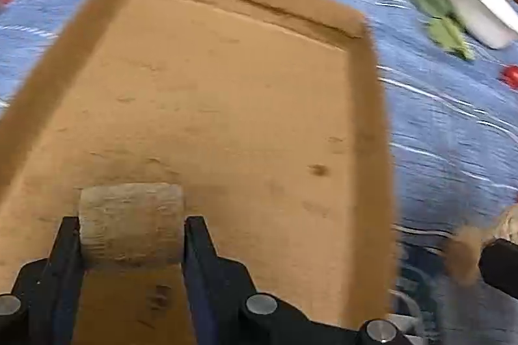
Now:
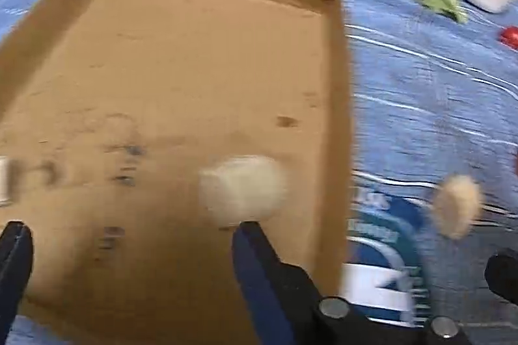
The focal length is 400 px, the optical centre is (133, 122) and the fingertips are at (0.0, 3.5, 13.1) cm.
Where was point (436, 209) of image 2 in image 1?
[448, 257]
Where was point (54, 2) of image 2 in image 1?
[77, 25]
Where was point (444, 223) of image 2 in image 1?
[456, 271]
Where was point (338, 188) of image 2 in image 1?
[373, 242]
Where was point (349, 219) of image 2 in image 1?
[389, 280]
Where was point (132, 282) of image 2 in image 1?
[169, 342]
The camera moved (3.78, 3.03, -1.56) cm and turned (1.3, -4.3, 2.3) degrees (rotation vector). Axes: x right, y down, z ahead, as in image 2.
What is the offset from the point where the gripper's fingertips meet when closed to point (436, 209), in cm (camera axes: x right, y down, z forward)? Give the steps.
Same point in image 1: (448, 257)
Lens distortion: too large to triangulate
Depth by eye ≈ 18.4 cm
Right of the camera ≈ 18.0 cm
Down from the camera ≈ 5.2 cm
Offset = (right, down, depth) - fingertips = (18.0, 5.2, 18.4) - (0.0, 3.5, 13.1) = (18.0, 1.7, 5.3) cm
Would closing now pinch that exact spot? no
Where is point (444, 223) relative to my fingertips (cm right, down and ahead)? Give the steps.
Same point in image 1: (456, 271)
Lens distortion: too large to triangulate
Depth by eye ≈ 17.6 cm
Right of the camera ≈ 18.2 cm
Down from the camera ≈ 5.9 cm
Offset = (right, down, depth) - fingertips = (18.2, 5.9, 17.6) - (0.0, 3.5, 13.1) = (18.2, 2.4, 4.5) cm
Would closing now pinch that exact spot? no
